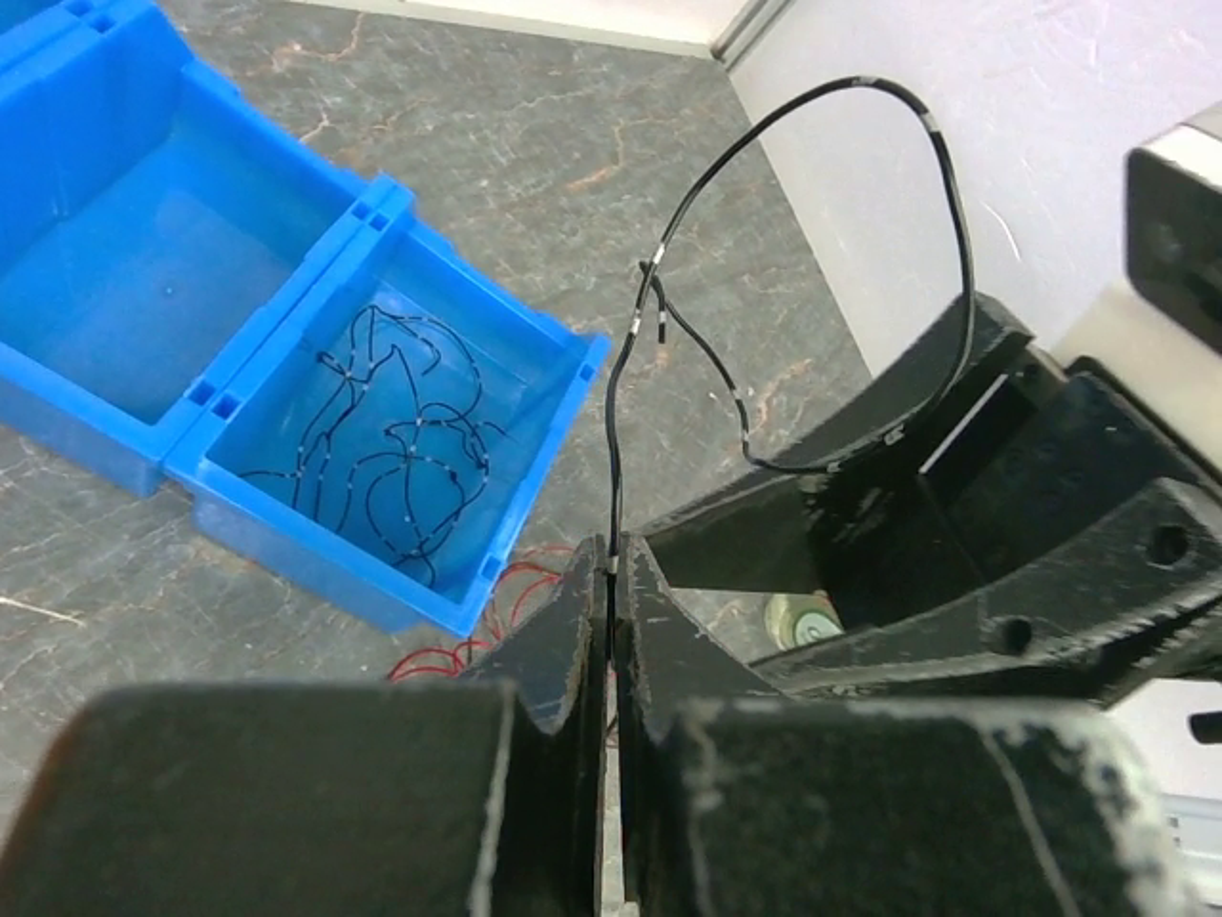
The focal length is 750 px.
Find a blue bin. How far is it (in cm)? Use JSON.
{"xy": [392, 358], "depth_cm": 49.6}
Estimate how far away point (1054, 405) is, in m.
0.18
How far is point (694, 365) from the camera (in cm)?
65.3
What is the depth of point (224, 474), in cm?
31.8
